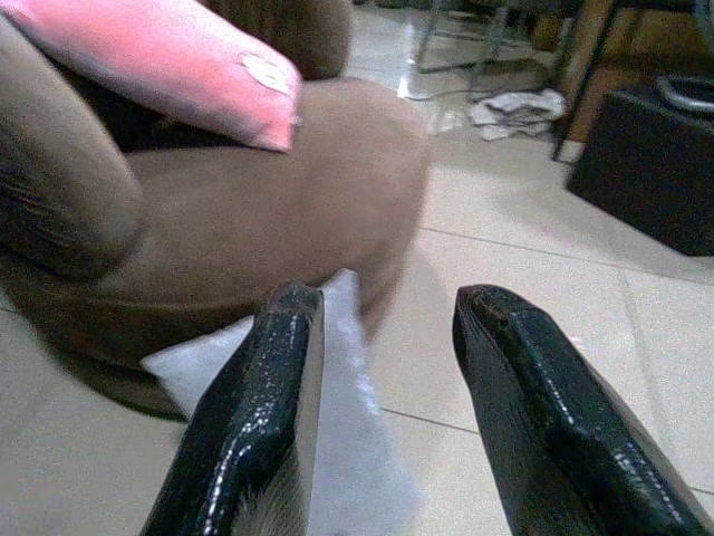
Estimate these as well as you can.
Question: As seen in the photo, which lies farther from the camera: the spot at (67, 362) or the spot at (642, 274)?
Answer: spot at (642, 274)

Question: the depth at the spot at (541, 353), in inches? Just the number.
Answer: 2.6

Question: Distance of the spot at (115, 228) from the lens, in inches? Just the number.
Answer: 20.8

Question: Which is nearer to the camera, would you say: the spot at (479, 337) or the spot at (411, 418)?
Answer: spot at (479, 337)

Question: Please tell me the depth of the spot at (389, 116) as seen from the camera. I need it in inches. Just the number.
Answer: 33.4

Question: Estimate, in the real 3D scene, the distance from the spot at (541, 353) to the spot at (115, 228). I need it in inches. Just the number.
Answer: 21.9

Question: The spot at (67, 362) is how far from the spot at (642, 274), in inches? Just the number.
Answer: 51.5

